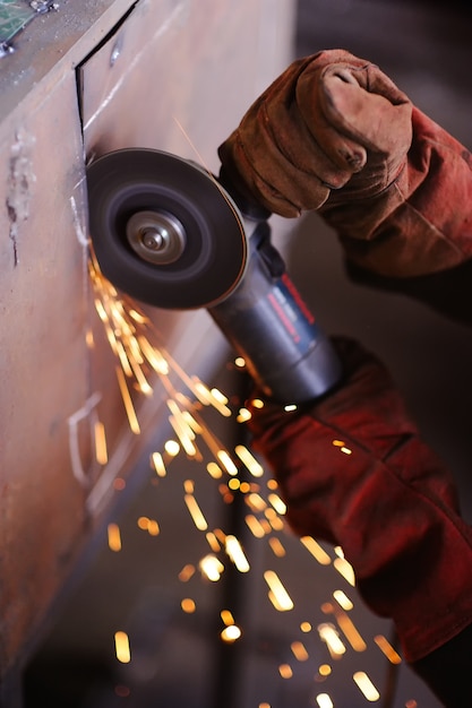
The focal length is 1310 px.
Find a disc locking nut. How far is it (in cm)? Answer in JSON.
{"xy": [156, 236], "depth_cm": 94.5}
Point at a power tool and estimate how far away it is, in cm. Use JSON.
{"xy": [207, 264], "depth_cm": 95.0}
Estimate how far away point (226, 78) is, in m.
1.218
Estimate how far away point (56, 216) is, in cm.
92.4
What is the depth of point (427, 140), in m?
0.946
